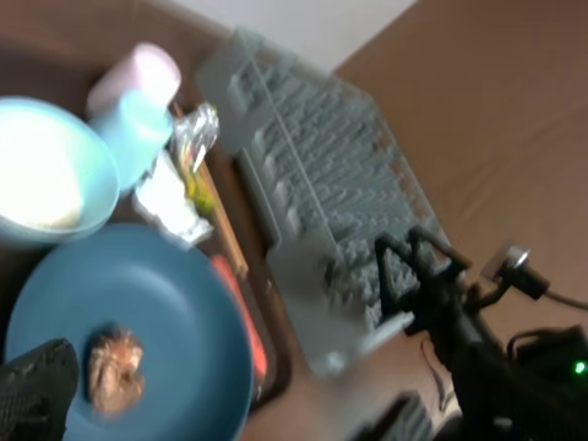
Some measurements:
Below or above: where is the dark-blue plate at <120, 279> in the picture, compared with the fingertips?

Above.

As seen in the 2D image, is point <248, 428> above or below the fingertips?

Below.

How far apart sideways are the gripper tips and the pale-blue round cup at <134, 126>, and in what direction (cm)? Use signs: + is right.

-11.6

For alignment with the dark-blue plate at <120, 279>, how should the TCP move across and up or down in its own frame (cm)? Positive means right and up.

-13.1, -12.9

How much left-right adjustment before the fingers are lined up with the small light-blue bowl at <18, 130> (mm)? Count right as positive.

-211

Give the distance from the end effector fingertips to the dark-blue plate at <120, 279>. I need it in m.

0.287

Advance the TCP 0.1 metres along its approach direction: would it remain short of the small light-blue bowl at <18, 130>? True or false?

True.

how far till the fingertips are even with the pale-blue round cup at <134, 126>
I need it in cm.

27.3

